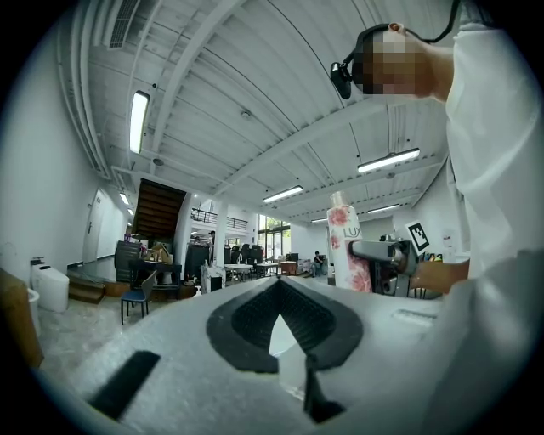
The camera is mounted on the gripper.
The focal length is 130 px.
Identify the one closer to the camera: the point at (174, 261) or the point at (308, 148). The point at (308, 148), by the look of it.
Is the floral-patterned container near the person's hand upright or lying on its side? It is upright.
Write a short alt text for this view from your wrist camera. A fisheye view over a pale surface shows a person in white beside a floral container in a large, bright room with a beamed ceiling.
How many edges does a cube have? Twelve edges
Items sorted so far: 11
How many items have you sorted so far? You have sorted 11 items so far.
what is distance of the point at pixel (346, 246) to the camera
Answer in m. Estimated at 0.20 metres.
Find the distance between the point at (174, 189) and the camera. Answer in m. The point at (174, 189) sits about 3.13 metres away.
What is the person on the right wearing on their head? A black headset
